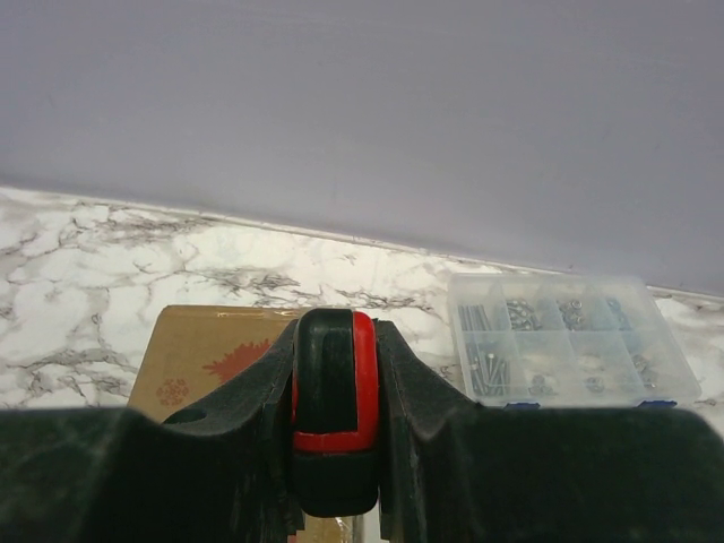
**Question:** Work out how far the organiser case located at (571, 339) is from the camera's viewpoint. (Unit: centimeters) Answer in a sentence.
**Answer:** The organiser case located at (571, 339) sits 40.3 centimeters from the camera.

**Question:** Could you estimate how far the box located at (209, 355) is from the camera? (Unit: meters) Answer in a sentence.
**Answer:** The camera sees the box located at (209, 355) at a depth of 0.283 meters.

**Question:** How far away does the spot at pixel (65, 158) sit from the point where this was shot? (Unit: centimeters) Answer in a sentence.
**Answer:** The range from the camera to the spot at pixel (65, 158) is 51.9 centimeters.

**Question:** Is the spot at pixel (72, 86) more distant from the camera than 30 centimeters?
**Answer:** Yes

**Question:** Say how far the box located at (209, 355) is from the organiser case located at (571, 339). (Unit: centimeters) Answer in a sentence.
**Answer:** Measured in 3D, the distance from the box located at (209, 355) to the organiser case located at (571, 339) is 31.2 centimeters.

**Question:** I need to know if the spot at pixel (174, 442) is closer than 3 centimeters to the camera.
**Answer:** No

